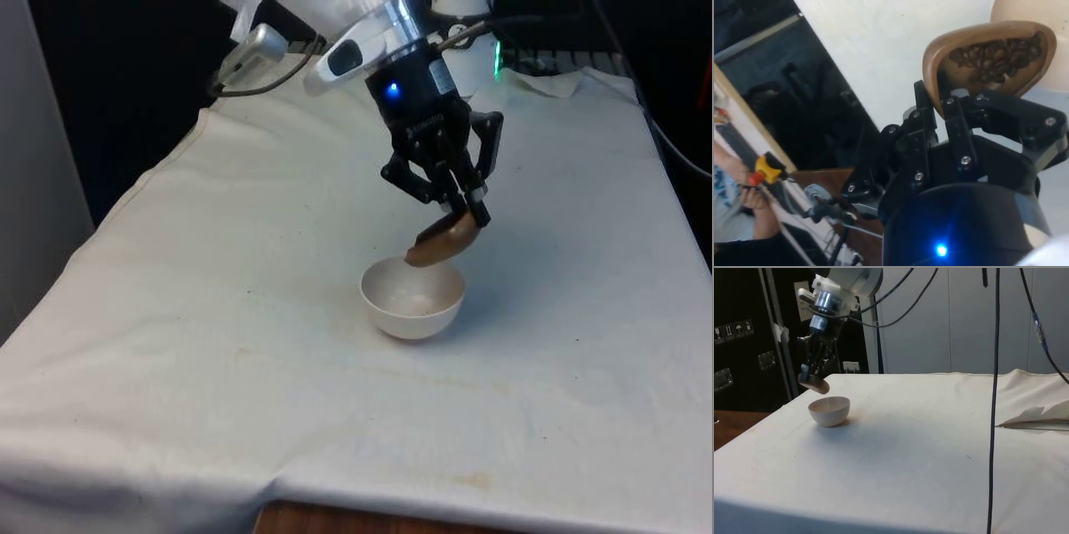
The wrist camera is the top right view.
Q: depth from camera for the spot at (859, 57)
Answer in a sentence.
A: The camera's distance to the spot at (859, 57) comes out to 0.50 m.
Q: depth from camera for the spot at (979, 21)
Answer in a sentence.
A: The camera's distance to the spot at (979, 21) comes out to 0.36 m.
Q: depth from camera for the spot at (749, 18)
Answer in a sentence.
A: The camera's distance to the spot at (749, 18) comes out to 1.18 m.
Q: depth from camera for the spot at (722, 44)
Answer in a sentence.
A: The camera's distance to the spot at (722, 44) comes out to 1.35 m.
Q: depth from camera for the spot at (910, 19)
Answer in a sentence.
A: The camera's distance to the spot at (910, 19) comes out to 0.41 m.
